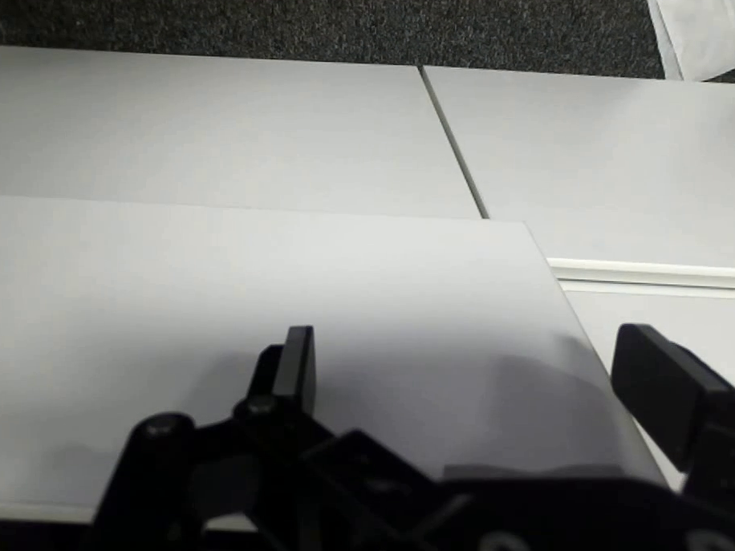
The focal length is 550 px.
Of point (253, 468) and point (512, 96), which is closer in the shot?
point (253, 468)

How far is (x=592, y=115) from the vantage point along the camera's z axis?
56.6cm

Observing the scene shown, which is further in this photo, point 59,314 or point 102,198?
point 102,198

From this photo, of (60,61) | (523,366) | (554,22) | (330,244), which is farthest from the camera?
(554,22)

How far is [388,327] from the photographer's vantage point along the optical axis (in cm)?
20.2

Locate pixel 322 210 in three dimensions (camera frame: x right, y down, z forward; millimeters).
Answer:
(-28, -41, 346)

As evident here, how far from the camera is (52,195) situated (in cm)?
34.4

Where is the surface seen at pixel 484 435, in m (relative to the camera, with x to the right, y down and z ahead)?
(0.034, 0.047, 0.163)

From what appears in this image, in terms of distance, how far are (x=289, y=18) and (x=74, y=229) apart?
699 millimetres

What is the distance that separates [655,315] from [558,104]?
0.382m

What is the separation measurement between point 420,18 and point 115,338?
0.786 metres

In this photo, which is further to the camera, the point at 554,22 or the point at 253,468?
the point at 554,22

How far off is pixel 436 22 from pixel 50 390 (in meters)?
0.819

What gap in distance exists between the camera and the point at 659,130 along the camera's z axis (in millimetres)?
533

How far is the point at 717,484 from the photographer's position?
0.290 ft

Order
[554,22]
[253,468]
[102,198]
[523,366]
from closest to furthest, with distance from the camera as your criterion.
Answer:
[253,468], [523,366], [102,198], [554,22]

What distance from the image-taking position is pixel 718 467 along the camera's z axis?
9.2 cm

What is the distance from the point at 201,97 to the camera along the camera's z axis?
0.548m

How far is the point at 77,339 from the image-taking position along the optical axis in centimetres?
18.4

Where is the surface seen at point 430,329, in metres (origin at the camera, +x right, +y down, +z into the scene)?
(0.023, 0.020, 0.203)

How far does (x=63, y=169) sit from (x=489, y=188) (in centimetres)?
29.7

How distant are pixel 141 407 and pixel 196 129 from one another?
352mm

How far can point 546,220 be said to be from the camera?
0.342m
